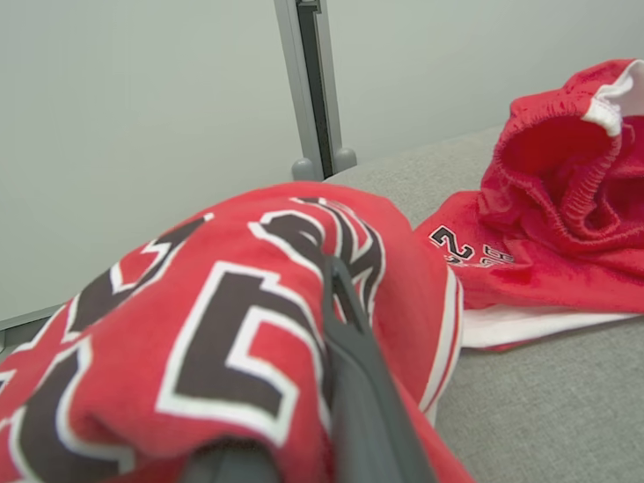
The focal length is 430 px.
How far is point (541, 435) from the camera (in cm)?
20.8
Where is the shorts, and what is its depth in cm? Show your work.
Position in the image: (589, 223)
Opposite edges: (568, 81), (613, 321)
Size in pixels = √((613 − 568)² + (321 − 81)²) = 244 px
Actual size ≈ 13.7 cm
Distance from the camera = focal length × actual size ÷ size in pixels = 430 × 13.7 ÷ 244 = 24.1 cm
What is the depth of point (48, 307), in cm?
79.8
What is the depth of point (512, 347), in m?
0.246
